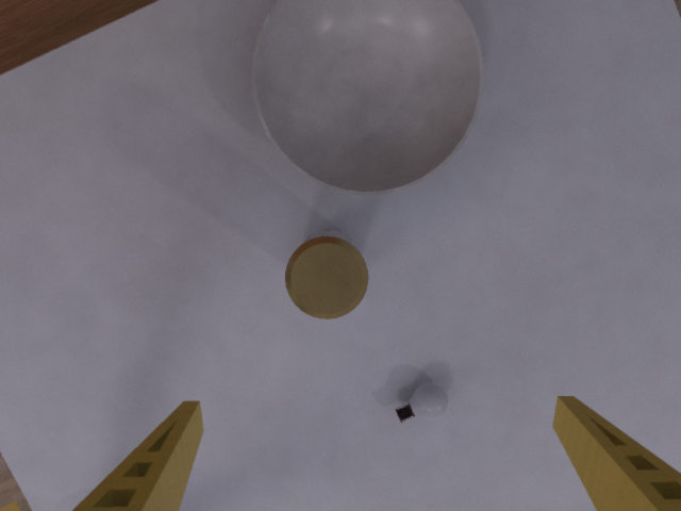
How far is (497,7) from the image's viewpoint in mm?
417

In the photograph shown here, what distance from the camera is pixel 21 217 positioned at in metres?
0.428

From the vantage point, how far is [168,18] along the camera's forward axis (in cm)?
41.4

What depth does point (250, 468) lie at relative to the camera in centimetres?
45.2

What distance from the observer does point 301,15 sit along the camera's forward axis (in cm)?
39.0

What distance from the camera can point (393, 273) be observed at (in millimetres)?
437

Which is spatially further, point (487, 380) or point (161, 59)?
point (487, 380)

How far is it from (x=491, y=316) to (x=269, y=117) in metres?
0.262

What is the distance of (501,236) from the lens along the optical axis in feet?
1.428

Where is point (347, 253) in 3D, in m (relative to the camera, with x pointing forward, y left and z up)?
(0.300, -0.004, 0.001)

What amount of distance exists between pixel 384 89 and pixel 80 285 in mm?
322

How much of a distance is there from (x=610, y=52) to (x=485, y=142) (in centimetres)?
13.2

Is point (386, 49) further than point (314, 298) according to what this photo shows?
Yes

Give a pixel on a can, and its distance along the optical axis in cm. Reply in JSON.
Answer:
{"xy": [327, 275], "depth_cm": 30.1}

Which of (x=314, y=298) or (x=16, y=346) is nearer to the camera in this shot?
(x=314, y=298)

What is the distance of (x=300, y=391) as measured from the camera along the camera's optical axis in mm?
446

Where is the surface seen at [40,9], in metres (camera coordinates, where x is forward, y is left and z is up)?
(0.506, 0.315, 0.259)

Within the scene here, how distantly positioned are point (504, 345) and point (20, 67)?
494mm
